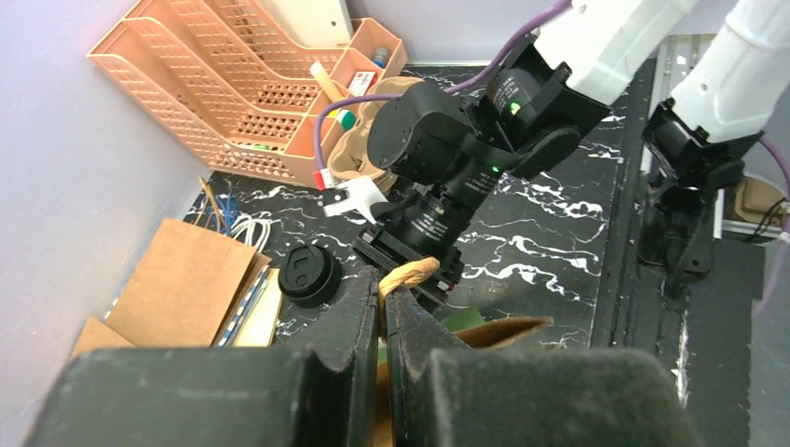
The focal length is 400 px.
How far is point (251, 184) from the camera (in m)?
0.744
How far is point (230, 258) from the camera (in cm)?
59.1
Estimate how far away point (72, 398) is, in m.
0.031
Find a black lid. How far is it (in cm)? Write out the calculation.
Position in the image: (311, 272)
Edge pixels: (296, 304), (324, 249)
Apparent span = sqrt((324 - 296)**2 + (304 - 249)**2) = 62 px
Actual span ~ 8.4 cm
Distance = focal length * actual span / apparent span = 400 * 8.4 / 62 = 54.2 cm
